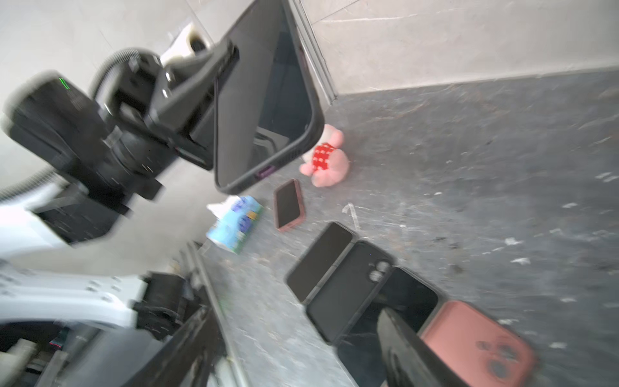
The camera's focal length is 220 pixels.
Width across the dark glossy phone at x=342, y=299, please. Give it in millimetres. 72 mm
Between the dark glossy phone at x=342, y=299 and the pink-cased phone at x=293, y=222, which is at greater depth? the pink-cased phone
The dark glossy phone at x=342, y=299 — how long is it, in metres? 0.152 m
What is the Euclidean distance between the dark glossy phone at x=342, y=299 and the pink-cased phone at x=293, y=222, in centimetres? 20.5 cm
